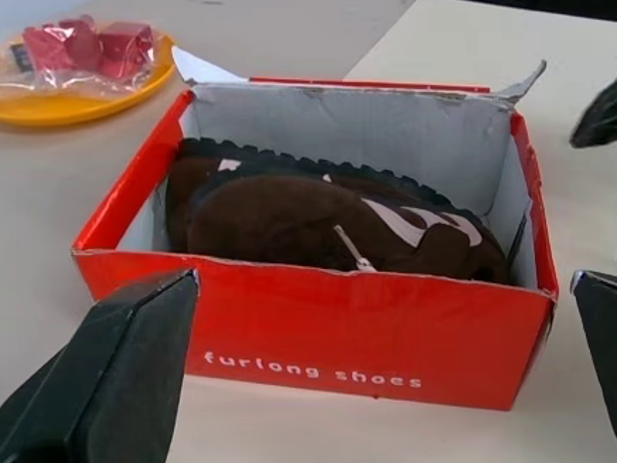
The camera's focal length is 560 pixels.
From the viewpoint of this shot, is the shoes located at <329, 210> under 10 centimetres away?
No.
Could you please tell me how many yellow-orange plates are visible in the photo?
One
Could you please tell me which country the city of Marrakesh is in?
Morocco
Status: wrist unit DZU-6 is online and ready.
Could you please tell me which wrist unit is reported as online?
The wrist unit reported as online is DZU-6.
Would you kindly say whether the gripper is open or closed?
The gripper is open.
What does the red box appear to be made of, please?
Cardboard
